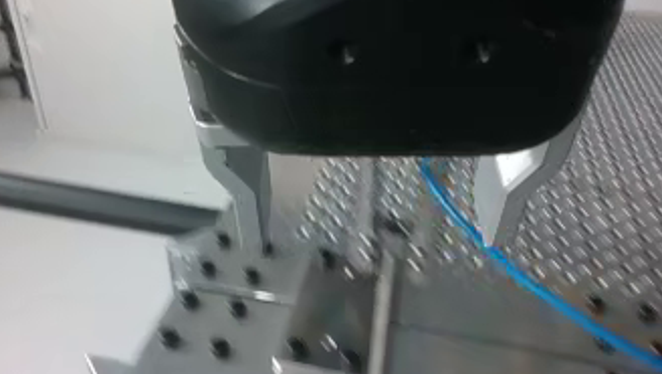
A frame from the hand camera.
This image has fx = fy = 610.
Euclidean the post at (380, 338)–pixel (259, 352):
7 cm.
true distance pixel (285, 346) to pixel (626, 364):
19 cm.
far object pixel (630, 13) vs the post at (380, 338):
Pixel (630, 13).
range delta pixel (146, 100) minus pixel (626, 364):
142 cm.
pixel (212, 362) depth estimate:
33 cm.
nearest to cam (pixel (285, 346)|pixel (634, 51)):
Pixel (285, 346).
